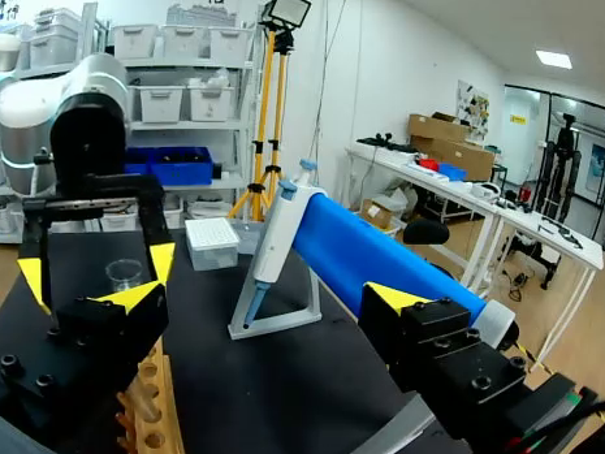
Q: I want to know how far the white tip box at (211,241) is from the camera. Use a full sentence.
A: The distance between the lens and the white tip box at (211,241) is 1.9 feet.
Q: Judging from the image, how far is the white tip box at (211,241) from the blue pipette at (276,240)? Use a full sentence.
A: The real-world distance between the white tip box at (211,241) and the blue pipette at (276,240) is approximately 1.0 feet.
Q: Which is closer to where the photo was taken from, the spot at (184,145) or the blue pipette at (276,240)? Use a full sentence.
A: Out of the spot at (184,145) and the blue pipette at (276,240), closest to the camera is the blue pipette at (276,240).
